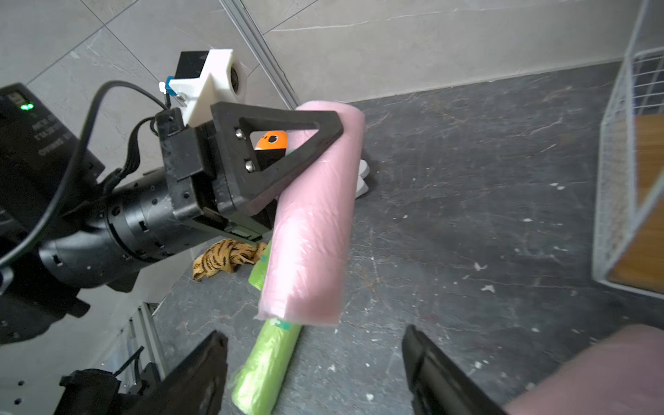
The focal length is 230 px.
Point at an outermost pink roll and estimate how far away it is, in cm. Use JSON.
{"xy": [303, 288], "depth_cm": 12.4}
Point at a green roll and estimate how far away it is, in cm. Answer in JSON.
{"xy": [259, 378], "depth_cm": 28.8}
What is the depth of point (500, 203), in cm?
29.0
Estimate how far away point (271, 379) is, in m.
0.289
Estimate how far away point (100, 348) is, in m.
0.580
